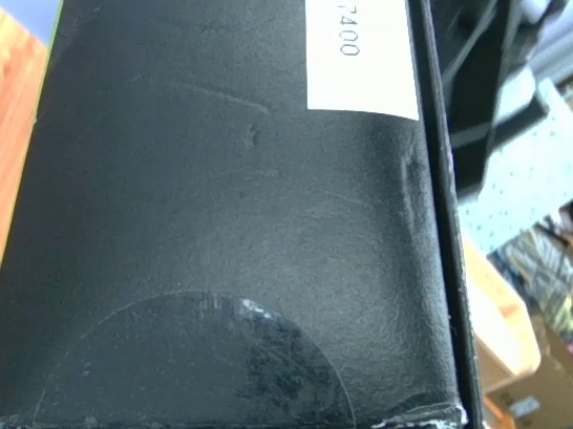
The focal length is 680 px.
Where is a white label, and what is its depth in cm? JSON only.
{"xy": [361, 59], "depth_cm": 9.7}
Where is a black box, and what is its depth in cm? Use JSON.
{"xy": [230, 297], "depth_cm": 8.0}
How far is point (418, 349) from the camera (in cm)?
7.6
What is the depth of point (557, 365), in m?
3.073
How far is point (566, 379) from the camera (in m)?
3.079
